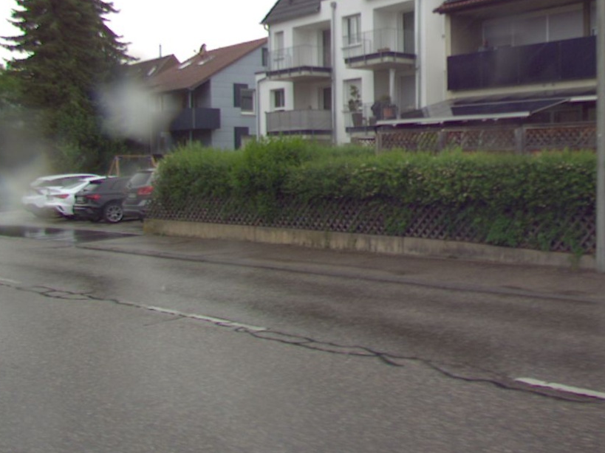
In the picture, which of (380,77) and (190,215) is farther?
(380,77)

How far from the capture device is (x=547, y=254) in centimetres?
1081

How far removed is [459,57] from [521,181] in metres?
14.9

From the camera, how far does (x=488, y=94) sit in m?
24.1

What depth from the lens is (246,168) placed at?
1608 centimetres

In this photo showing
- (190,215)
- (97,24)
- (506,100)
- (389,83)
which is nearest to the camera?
(190,215)

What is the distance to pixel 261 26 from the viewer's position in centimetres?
3808

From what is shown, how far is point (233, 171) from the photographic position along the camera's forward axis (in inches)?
644

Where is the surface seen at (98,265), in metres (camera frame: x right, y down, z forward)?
(-3.55, 0.65, 14.23)

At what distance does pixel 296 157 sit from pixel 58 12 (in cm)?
3127

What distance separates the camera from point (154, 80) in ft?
180

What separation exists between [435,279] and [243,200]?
23.2ft

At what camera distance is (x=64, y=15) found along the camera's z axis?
42312 mm

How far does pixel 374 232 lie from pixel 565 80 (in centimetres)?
1113

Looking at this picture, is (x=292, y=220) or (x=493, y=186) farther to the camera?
(x=292, y=220)

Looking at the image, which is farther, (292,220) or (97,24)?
(97,24)

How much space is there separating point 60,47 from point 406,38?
20164mm

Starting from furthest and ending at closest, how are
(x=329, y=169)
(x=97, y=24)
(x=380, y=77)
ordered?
(x=97, y=24), (x=380, y=77), (x=329, y=169)

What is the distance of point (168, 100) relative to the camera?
50.9 meters

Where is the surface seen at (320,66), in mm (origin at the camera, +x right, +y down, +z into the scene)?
(929, -7776, 36752)

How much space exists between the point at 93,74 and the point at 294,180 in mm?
32174

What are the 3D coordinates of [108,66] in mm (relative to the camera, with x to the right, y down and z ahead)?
(-10883, -8963, 44582)

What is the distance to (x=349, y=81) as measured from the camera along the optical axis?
33.1m
